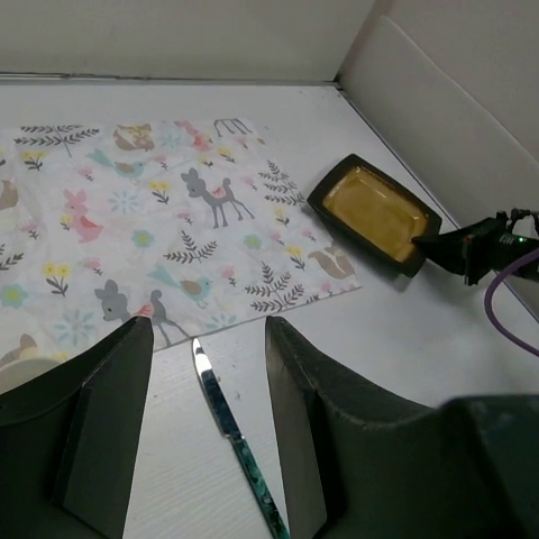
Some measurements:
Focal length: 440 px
Q1. Please find the distance between the deer-patterned placemat at (x=74, y=212) and the gripper's fingertips. No need to be exact. Don't use digits.
A1. forty-one centimetres

Q2. How far should the end effector advance along its axis to be level with the knife at (x=230, y=420)? No need to be exact. Don't use digits.
A2. eight centimetres

Q3. Looking at the gripper, is the knife at (x=230, y=420) off to its left or its right?
A3. right

